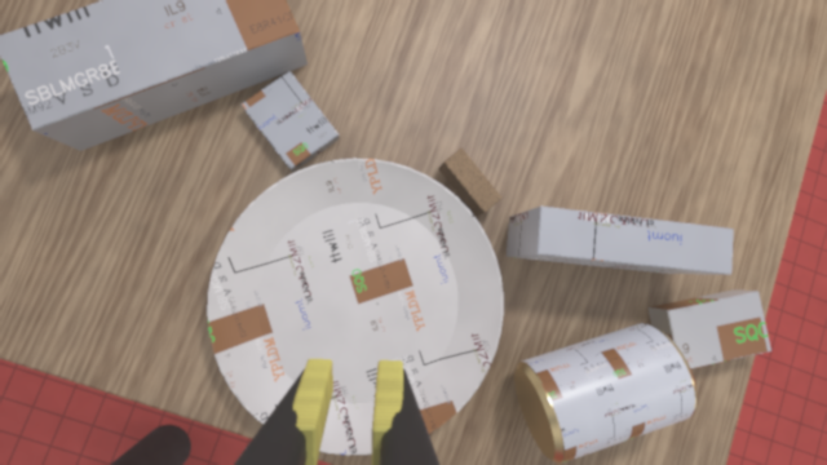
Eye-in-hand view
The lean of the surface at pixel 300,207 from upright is 58 degrees.
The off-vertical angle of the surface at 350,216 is 90 degrees.
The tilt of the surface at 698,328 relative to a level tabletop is 0 degrees.
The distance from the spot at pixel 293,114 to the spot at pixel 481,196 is 6.3 in.
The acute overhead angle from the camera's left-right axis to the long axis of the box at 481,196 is 51 degrees.
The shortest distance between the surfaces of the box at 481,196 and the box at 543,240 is 0.7 in.
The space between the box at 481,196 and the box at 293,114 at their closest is 3.3 in.
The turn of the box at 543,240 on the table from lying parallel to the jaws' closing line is 4 degrees.
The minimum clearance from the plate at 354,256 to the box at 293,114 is 0.5 in.
